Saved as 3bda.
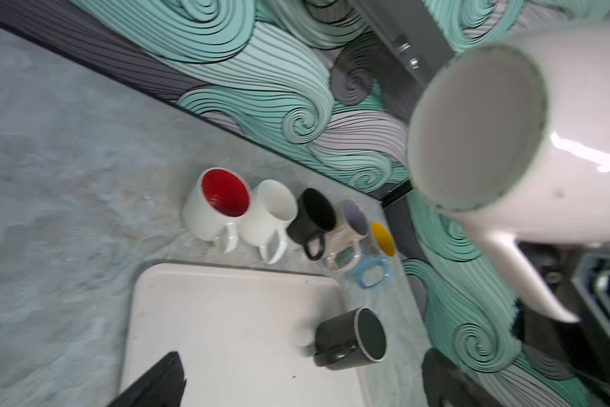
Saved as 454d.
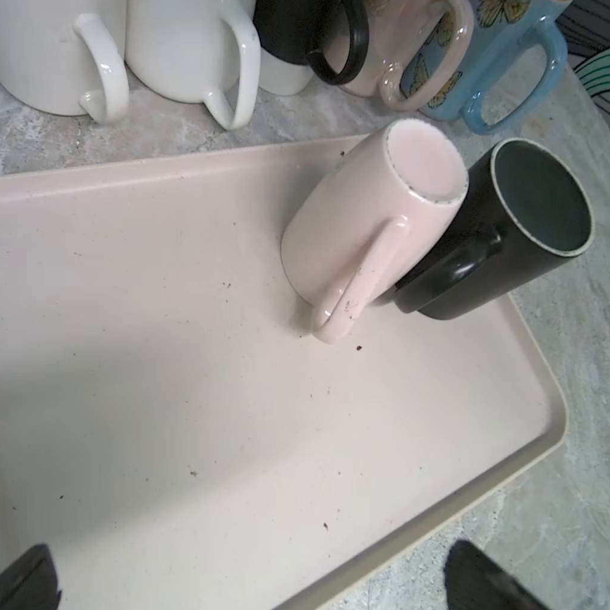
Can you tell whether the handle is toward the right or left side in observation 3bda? right
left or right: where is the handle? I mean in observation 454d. left
